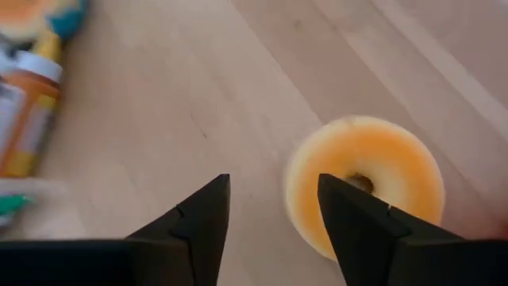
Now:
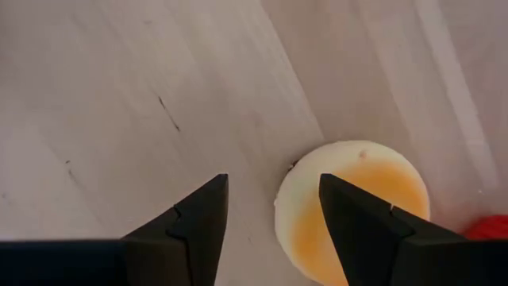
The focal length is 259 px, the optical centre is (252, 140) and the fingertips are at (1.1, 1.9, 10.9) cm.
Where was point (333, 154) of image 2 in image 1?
[328, 130]
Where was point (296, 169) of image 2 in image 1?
[297, 152]
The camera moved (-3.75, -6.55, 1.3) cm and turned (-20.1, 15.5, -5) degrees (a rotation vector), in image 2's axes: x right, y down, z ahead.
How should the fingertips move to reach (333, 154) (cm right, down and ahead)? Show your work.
In image 1: (328, 130)
Lens distortion: small
Corrected for the turn = (328, 130) rotated by (20.1, -15.5, 5) degrees = (263, 40)
Disparity in y = 40 − 154 = -114 px
Pixels from centre = 40 − 140 = -100 px
Depth = (focal length × move down − pixels from centre × move ahead) / disparity = (259 × (-6.55) − (-100) × 1.3) / (-114) = (-1696.45 − (-130)) / (-114) = -1566.45 / (-114) = 13.7 cm
Right of the camera = (x − centre x) × depth / focal length = (333 − 252) × 13.7 / 259 = 4.3 cm
Down from the camera = (y − centre y) × depth / focal length = (154 − 140) × 13.7 / 259 = 0.7 cm
Offset = (right, down, depth) − fingertips = (4.3, 0.7, 13.7) − (1.1, 1.9, 10.9) = (3.2, -1.2, 2.8) cm
If I closed now, would that point be between the fingertips? no
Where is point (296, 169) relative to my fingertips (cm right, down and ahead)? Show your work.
In image 1: (297, 152)
Lens distortion: small
Corrected for the turn = (297, 152) rotated by (20.1, -15.5, 5) degrees = (229, 59)
Disparity in y = 59 − 169 = -110 px
Pixels from centre = 59 − 140 = -81 px
Depth = (focal length × move down − pixels from centre × move ahead) / disparity = (259 × (-6.55) − (-81) × 1.3) / (-110) = (-1696.45 − (-105.3)) / (-110) = -1591.15 / (-110) = 14.5 cm
Right of the camera = (x − centre x) × depth / focal length = (296 − 252) × 14.5 / 259 = 2.5 cm
Down from the camera = (y − centre y) × depth / focal length = (169 − 140) × 14.5 / 259 = 1.6 cm
Offset = (right, down, depth) − fingertips = (2.5, 1.6, 14.5) − (1.1, 1.9, 10.9) = (1.4, -0.3, 3.6) cm
If I closed now, would that point be between the fingertips? no
